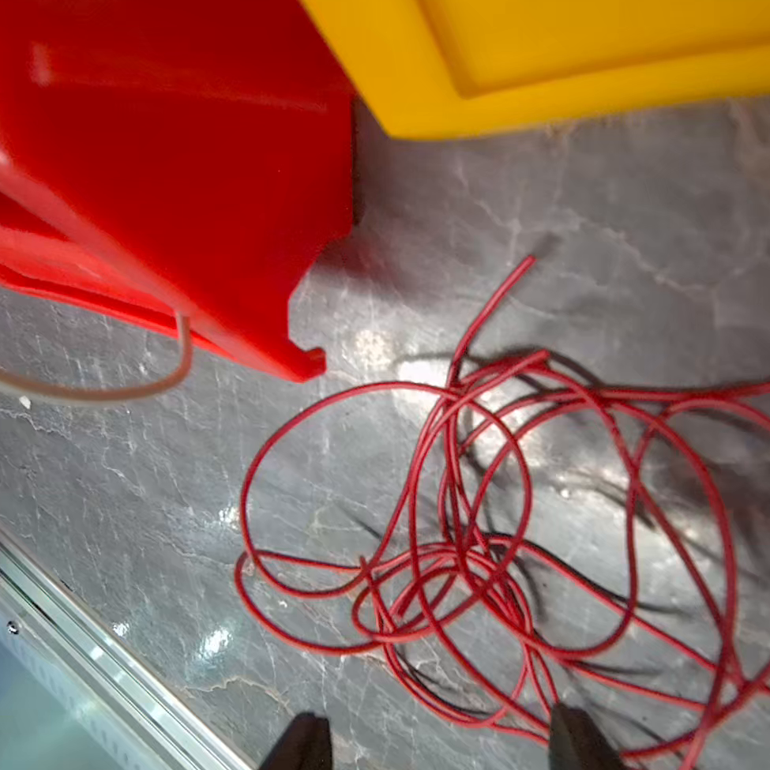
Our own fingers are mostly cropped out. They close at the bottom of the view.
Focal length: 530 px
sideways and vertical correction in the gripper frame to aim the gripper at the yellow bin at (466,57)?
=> The alignment correction needed for the yellow bin at (466,57) in the end effector's frame is 4 mm right and 98 mm up.
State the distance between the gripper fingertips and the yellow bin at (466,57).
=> Measured from the fingertips, the yellow bin is 101 mm away.
